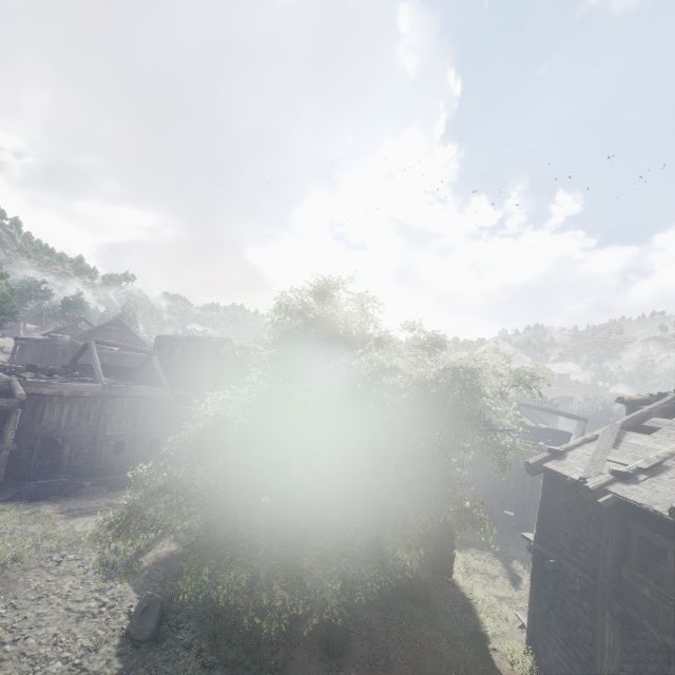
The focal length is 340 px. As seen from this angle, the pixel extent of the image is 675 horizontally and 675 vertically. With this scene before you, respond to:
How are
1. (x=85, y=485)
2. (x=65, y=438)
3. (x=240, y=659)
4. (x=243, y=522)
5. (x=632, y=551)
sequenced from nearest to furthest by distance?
(x=243, y=522)
(x=632, y=551)
(x=240, y=659)
(x=85, y=485)
(x=65, y=438)

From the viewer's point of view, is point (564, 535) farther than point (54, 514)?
No

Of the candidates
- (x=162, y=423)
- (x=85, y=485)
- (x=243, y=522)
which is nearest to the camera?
(x=243, y=522)

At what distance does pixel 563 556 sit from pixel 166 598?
1326cm

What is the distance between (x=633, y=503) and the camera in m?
8.39

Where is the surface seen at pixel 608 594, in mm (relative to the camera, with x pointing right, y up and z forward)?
(7352, -6979, 9172)

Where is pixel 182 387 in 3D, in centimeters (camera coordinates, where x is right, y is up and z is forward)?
(-1404, -455, 3067)

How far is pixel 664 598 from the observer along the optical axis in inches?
313

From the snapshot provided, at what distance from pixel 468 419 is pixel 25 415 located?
80.5 ft

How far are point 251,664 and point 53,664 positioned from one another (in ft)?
16.1

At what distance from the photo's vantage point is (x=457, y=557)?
1845cm

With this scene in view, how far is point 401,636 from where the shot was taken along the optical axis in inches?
462

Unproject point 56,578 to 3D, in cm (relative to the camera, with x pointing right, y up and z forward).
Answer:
(-961, -824, 1154)

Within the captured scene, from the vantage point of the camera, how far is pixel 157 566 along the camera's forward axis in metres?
13.2

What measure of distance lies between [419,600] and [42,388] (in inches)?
924

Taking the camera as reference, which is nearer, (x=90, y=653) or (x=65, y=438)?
(x=90, y=653)

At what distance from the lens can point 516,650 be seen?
37.6 ft

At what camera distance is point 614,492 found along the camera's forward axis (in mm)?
8945

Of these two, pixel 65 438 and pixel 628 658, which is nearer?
pixel 628 658

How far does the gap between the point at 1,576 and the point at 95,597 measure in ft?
10.9

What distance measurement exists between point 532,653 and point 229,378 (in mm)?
27004

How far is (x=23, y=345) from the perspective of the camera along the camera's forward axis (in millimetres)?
37469

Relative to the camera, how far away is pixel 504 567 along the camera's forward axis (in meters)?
18.3
